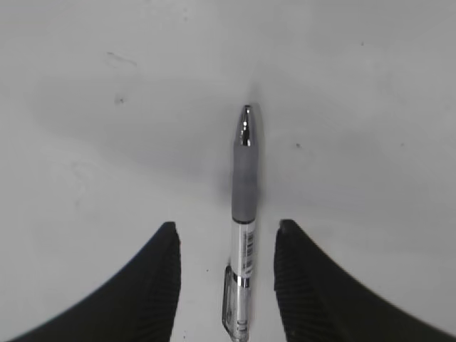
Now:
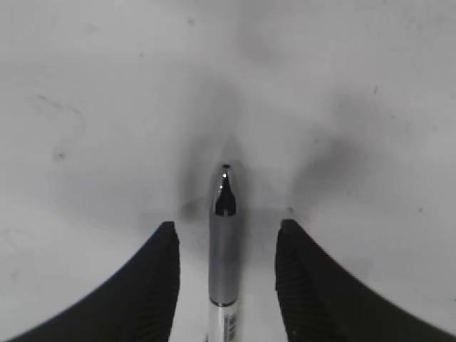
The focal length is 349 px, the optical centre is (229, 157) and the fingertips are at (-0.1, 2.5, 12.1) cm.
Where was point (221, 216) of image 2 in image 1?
[244, 146]
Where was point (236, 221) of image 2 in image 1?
[255, 154]
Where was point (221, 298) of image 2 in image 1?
[242, 215]
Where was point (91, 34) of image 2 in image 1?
out of view
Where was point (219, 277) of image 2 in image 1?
[240, 195]
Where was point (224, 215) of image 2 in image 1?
[247, 144]
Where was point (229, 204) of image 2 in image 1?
[250, 137]
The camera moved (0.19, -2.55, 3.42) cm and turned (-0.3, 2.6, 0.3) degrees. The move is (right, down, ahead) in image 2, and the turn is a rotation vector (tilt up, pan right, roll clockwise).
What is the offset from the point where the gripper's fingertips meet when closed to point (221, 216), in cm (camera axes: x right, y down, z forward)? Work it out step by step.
Match in image 1: (244, 146)
Lens distortion: small
With the camera's turn undone = (244, 146) rotated by (0.3, -2.6, -0.3) degrees = (228, 144)
Parallax in y = 144 - 216 = -72 px
Pixels from centre = 144 - 157 = -13 px
Depth = (focal length × move down - pixels from centre × move ahead) / parallax = (349 × (-2.55) - (-13) × 3.42) / (-72) = (-889.95 - (-44.46)) / (-72) = -845.49 / (-72) = 11.7 cm
Right of the camera = (x - centre x) × depth / focal length = (221 - 229) × 11.7 / 349 = -0.3 cm
Down from the camera = (y - centre y) × depth / focal length = (216 - 157) × 11.7 / 349 = 2.0 cm
From the fingertips = (right, down, depth) - fingertips = (-0.3, 2.0, 11.7) - (-0.1, 2.5, 12.1) = (-0.2, -0.5, -0.4) cm
Would the fingertips close on that exact spot? yes
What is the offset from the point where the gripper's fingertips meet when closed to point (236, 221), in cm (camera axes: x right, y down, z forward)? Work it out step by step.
Match in image 1: (255, 154)
Lens distortion: small
With the camera's turn undone = (255, 154) rotated by (0.3, -2.6, -0.3) degrees = (239, 152)
Parallax in y = 152 - 221 = -69 px
Pixels from centre = 152 - 157 = -5 px
Depth = (focal length × move down - pixels from centre × move ahead) / parallax = (349 × (-2.55) - (-5) × 3.42) / (-69) = (-889.95 - (-17.1)) / (-69) = -872.85 / (-69) = 12.7 cm
Right of the camera = (x - centre x) × depth / focal length = (236 - 229) × 12.7 / 349 = 0.3 cm
Down from the camera = (y - centre y) × depth / focal length = (221 - 157) × 12.7 / 349 = 2.3 cm
From the fingertips = (right, down, depth) - fingertips = (0.3, 2.3, 12.7) - (-0.1, 2.5, 12.1) = (0.4, -0.2, 0.6) cm
Would the fingertips close on that exact spot? maybe
